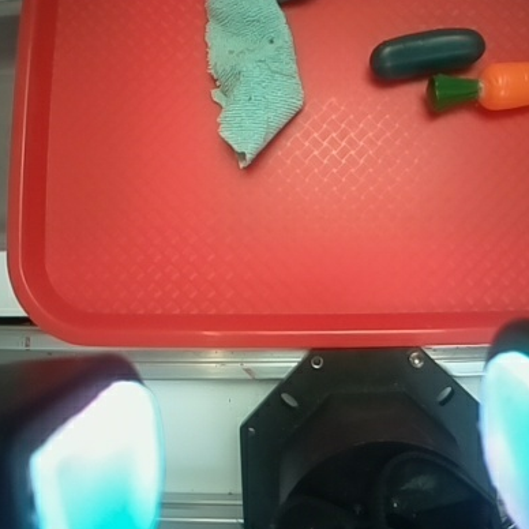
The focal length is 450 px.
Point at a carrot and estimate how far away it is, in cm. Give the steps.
Pixel: (511, 85)
Endpoints: (520, 63), (520, 107)
Span in pixels = 107 - 63 = 44 px
Actual span ≈ 2.7 cm
Depth = focal length * actual span / span in pixels = 450 * 2.7 / 44 = 27.6 cm
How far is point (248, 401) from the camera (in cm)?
29.0
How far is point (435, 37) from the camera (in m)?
0.280
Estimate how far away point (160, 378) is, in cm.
28.9
